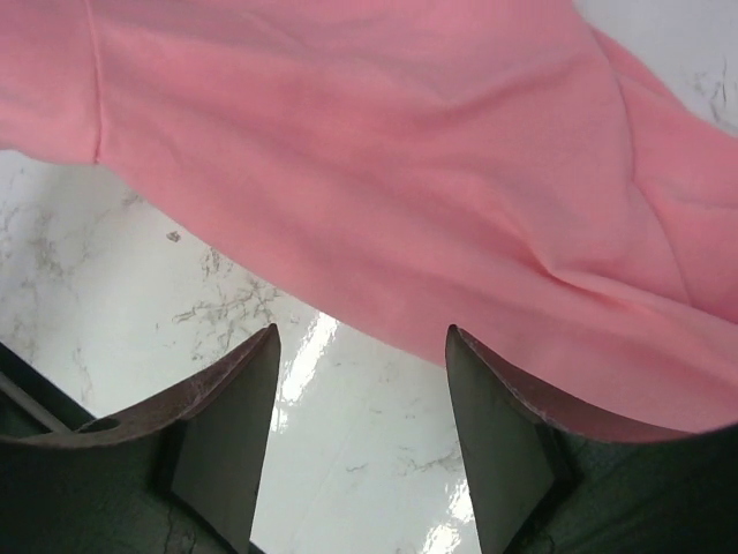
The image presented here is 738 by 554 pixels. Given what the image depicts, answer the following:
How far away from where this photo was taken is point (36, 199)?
0.34 m

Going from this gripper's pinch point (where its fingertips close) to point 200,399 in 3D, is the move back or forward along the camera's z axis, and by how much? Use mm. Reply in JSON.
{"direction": "back", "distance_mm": 60}

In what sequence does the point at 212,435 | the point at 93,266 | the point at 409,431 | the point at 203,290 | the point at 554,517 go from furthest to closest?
the point at 93,266
the point at 203,290
the point at 409,431
the point at 212,435
the point at 554,517

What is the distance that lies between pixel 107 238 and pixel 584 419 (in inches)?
13.00

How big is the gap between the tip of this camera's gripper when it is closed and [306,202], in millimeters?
100

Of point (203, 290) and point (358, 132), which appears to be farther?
point (203, 290)

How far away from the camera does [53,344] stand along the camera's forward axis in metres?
0.32

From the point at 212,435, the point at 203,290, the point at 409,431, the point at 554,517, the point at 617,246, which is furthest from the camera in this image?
the point at 203,290

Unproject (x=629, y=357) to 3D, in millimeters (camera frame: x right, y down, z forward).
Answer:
(129, 39, 220)

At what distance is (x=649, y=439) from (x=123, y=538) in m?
0.07

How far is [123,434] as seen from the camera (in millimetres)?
68

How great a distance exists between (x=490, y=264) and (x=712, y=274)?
0.356 feet

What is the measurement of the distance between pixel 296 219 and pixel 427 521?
0.596 ft

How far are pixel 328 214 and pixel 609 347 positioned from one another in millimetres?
154

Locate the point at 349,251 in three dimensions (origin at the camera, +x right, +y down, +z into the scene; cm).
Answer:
(-0.9, -1.4, 22.8)

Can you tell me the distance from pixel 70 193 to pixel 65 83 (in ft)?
0.57

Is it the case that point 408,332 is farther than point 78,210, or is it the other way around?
point 78,210

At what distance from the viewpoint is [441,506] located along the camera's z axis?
9.88 inches

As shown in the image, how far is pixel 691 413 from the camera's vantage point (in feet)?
0.70

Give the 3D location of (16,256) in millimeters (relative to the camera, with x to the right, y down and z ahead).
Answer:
(-265, -16, 337)

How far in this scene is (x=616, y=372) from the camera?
222mm

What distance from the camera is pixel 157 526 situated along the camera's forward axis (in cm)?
6.6

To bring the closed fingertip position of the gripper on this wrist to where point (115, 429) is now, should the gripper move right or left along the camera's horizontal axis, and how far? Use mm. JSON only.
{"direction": "left", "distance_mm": 38}

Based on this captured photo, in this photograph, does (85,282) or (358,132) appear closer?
(358,132)

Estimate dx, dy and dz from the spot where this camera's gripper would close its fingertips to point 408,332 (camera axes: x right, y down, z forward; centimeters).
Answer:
(2.3, 0.8, 8.4)

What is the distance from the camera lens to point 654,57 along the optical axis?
234 mm

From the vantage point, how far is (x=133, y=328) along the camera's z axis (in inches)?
12.12
